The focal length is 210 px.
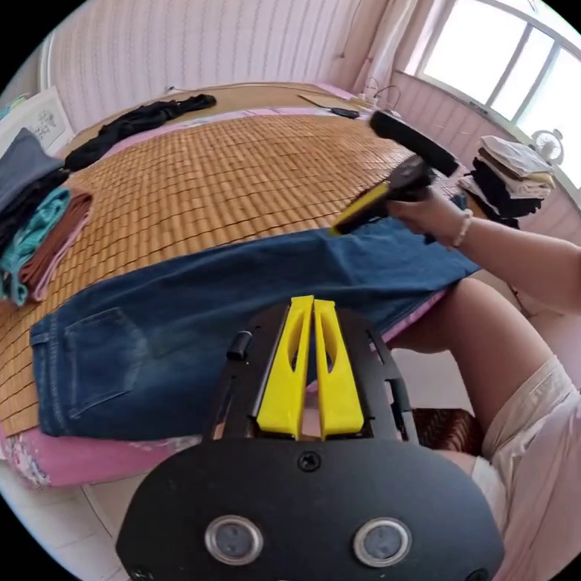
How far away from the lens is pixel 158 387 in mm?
239

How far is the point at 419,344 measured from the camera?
546mm

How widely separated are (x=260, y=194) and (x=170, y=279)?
11.32 inches

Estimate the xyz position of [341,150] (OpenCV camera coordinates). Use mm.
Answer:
(168, -506, 644)

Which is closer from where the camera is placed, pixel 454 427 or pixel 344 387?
pixel 344 387

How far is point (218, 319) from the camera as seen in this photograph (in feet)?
0.960

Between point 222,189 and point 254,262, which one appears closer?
point 254,262

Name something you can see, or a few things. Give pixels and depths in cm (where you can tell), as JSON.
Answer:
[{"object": "pink floral sheet", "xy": [69, 457]}, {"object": "woven bamboo mat", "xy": [210, 178], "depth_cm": 48.7}, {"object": "blue jeans", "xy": [203, 320], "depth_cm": 28.9}]

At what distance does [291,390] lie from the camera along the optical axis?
70mm

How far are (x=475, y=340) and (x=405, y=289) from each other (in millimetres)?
208

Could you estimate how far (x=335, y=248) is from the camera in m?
0.384

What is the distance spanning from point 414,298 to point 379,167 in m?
0.512

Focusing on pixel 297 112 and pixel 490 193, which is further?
pixel 297 112

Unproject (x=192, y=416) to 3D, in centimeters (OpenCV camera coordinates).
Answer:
(-13.7, 16.6, 23.8)

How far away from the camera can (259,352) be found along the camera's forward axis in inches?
3.37

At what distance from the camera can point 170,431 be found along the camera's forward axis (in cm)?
22.8

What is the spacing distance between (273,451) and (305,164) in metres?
0.668

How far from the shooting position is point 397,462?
0.039 metres
